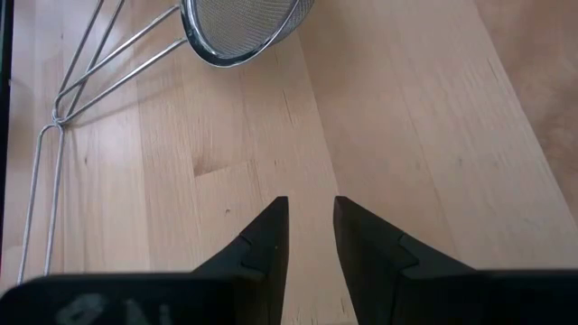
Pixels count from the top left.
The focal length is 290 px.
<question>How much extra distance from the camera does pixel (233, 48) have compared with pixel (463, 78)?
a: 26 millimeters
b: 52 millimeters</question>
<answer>a</answer>
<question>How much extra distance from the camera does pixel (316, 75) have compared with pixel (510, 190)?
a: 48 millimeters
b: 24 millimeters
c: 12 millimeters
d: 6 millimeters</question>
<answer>a</answer>
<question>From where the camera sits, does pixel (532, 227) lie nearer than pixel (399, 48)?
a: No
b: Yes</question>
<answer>b</answer>
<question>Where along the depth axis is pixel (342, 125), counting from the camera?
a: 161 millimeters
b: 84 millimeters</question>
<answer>a</answer>
